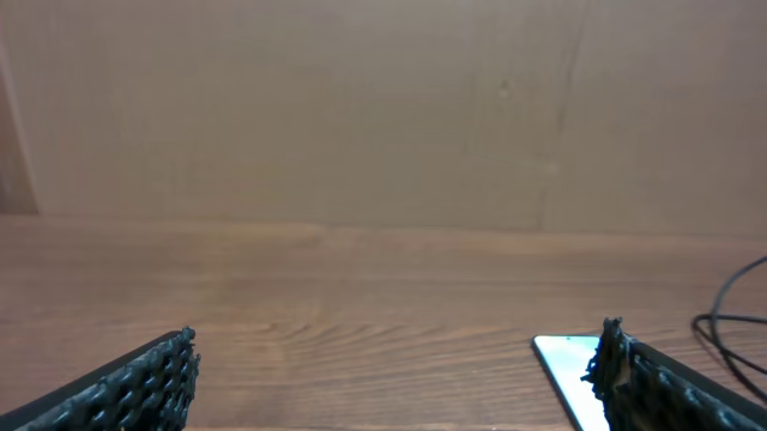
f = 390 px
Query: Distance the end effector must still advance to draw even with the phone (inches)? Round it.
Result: Along the tool axis, the phone sits beyond the tool tip by 8 inches.
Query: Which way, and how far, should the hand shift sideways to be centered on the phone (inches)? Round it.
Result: To line the gripper up with the phone, it needs to move 7 inches to the right.
